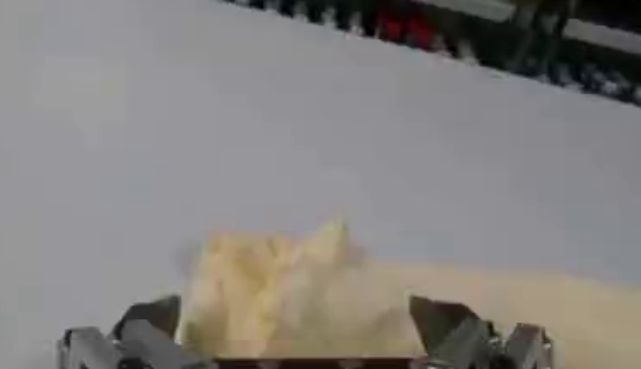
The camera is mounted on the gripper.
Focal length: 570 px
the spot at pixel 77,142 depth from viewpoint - 32.8cm
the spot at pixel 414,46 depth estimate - 141.1cm
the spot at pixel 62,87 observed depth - 37.8cm
